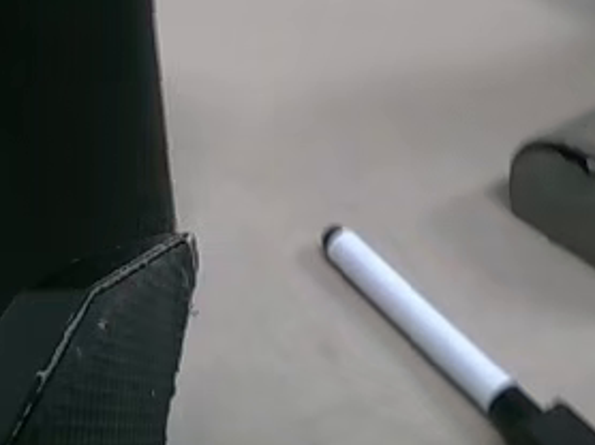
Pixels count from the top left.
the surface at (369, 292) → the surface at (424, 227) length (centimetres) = 3.6
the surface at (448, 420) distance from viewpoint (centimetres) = 18.5
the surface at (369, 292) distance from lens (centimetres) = 21.5
